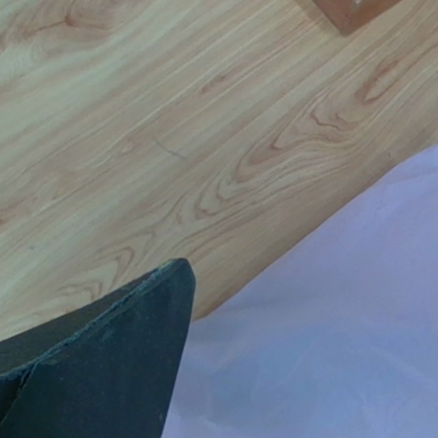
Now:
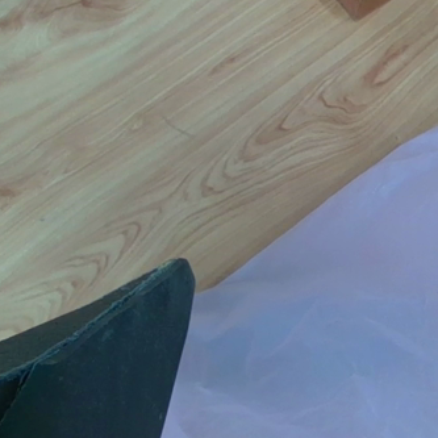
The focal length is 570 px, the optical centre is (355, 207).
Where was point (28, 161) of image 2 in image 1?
[15, 187]
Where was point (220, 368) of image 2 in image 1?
[226, 403]
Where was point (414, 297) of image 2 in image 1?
[422, 329]
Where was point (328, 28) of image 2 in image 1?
[317, 44]
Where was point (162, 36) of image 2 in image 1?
[150, 55]
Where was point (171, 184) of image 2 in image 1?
[164, 207]
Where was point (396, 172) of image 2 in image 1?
[395, 196]
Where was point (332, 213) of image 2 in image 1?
[330, 237]
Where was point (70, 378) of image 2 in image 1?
on the gripper
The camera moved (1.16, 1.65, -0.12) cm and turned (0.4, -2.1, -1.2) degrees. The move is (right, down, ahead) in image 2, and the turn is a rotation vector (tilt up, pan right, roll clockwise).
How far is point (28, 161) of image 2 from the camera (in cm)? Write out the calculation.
In image 1: (15, 187)
Lens distortion: small
With the camera's turn undone = (15, 187) rotated by (-0.4, 2.1, 1.2) degrees = (43, 185)
Shift in y = 185 − 161 = 24 px
Pixels from centre = 185 − 207 = -22 px
Depth = (focal length × move down − pixels from centre × move ahead) / shift = (570 × 1.65 − (-22) × (-0.12)) / 24 = (940.5 − 2.64) / 24 = 937.86 / 24 = 39.1 cm
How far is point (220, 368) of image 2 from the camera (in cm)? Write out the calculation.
In image 1: (226, 403)
Lens distortion: small
With the camera's turn undone = (226, 403) rotated by (-0.4, 2.1, 1.2) degrees = (243, 403)
Shift in y = 403 − 368 = 35 px
Pixels from centre = 403 − 207 = 196 px
Depth = (focal length × move down − pixels from centre × move ahead) / shift = (570 × 1.65 − 196 × (-0.12)) / 35 = (940.5 − (-23.52)) / 35 = 964.02 / 35 = 27.5 cm
